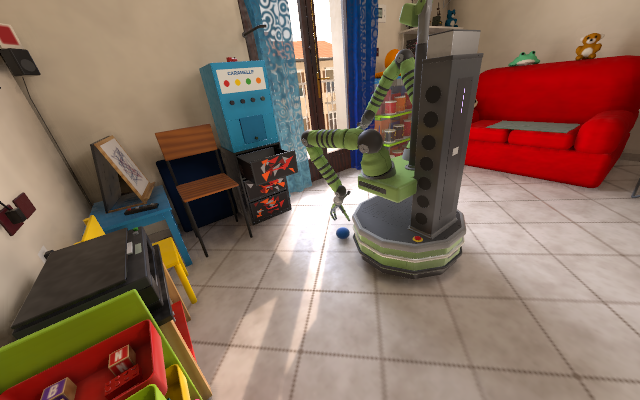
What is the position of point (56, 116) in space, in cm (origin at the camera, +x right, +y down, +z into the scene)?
(-156.7, -49.6, 142.2)

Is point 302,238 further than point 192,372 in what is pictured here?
Yes

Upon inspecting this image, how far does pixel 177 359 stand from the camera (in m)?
0.720

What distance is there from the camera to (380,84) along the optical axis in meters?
1.490

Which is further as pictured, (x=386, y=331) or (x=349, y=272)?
(x=349, y=272)

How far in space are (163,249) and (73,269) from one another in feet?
1.961

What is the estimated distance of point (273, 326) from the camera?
3.733 feet

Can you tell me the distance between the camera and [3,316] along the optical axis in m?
0.630

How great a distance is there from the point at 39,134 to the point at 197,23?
1171 mm

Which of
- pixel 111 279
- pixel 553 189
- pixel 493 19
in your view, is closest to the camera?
pixel 111 279

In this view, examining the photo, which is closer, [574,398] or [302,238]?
[574,398]

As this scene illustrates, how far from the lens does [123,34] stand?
58.42 inches

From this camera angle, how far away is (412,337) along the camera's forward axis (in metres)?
1.023

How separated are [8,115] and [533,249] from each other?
277.0cm

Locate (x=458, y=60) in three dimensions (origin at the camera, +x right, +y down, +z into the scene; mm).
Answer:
(510, -514, 881)

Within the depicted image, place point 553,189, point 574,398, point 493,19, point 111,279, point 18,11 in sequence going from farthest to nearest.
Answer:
point 493,19 > point 553,189 > point 18,11 > point 574,398 > point 111,279

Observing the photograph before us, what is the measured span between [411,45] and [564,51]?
1.527 metres

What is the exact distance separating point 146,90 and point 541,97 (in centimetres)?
340.7

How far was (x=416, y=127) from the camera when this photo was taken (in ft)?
3.813

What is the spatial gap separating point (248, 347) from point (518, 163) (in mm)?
2715

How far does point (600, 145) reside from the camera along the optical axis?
1.827 meters

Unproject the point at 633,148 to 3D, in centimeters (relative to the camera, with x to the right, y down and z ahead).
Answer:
(307.3, -50.5, 234.5)

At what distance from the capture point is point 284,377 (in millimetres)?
934
